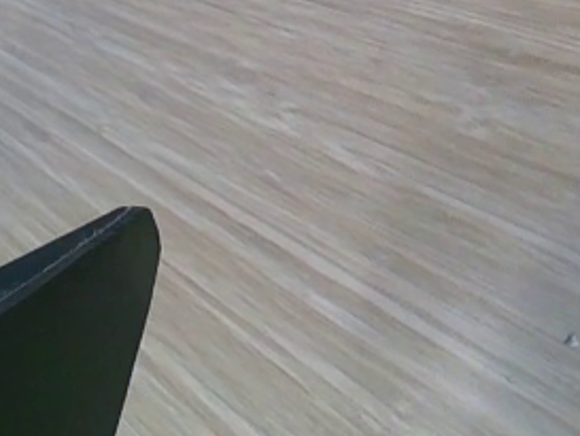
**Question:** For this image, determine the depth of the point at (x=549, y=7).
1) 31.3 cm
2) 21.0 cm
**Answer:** 2

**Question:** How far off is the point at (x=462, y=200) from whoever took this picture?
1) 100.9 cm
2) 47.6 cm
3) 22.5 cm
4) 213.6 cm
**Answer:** 3

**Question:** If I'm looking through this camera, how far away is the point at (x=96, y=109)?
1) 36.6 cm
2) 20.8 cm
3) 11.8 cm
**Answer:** 1

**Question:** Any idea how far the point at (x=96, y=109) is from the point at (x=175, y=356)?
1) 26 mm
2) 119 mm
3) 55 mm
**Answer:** 2

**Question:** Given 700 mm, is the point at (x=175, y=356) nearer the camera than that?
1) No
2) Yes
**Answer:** 2

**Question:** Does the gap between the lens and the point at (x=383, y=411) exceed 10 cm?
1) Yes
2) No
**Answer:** 1

